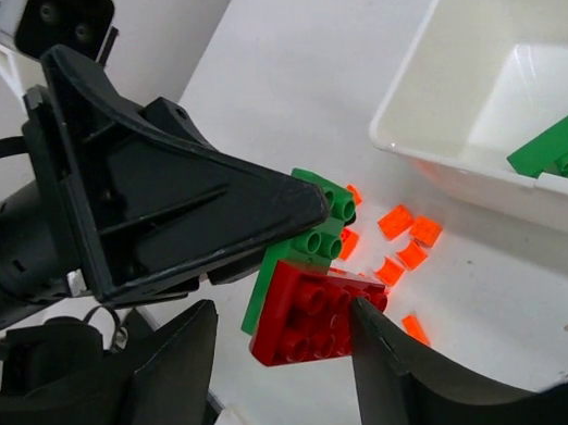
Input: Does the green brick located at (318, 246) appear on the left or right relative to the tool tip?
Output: Easy: right.
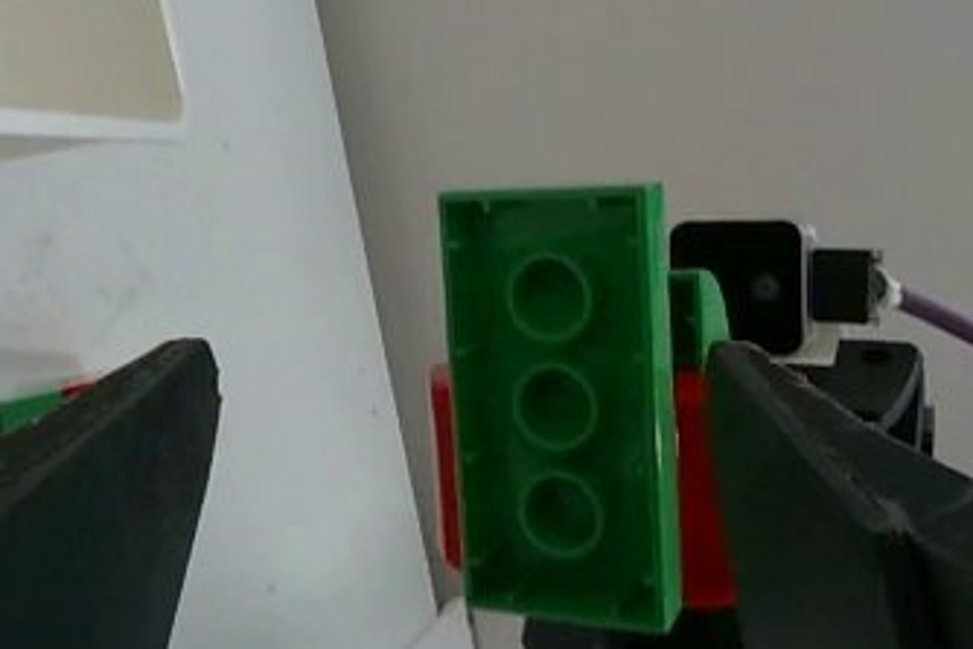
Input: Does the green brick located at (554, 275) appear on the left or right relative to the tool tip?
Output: Easy: right.
